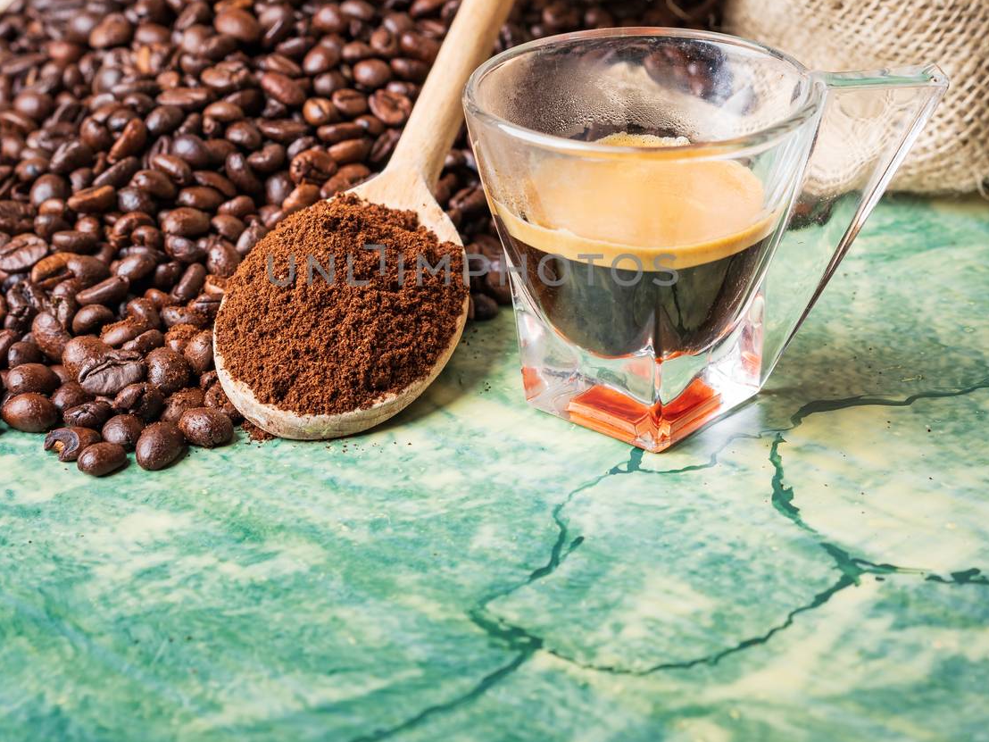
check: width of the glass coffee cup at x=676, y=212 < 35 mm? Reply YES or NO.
NO.
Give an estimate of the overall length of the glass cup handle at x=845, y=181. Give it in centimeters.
About 5.6 cm.
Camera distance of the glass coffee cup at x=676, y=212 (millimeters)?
About 310 mm.
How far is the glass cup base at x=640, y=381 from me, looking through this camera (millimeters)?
About 327 mm.
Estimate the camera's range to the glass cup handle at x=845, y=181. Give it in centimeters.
About 33.0 cm.
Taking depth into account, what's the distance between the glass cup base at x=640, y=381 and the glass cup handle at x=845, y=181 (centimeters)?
About 4.8 cm.
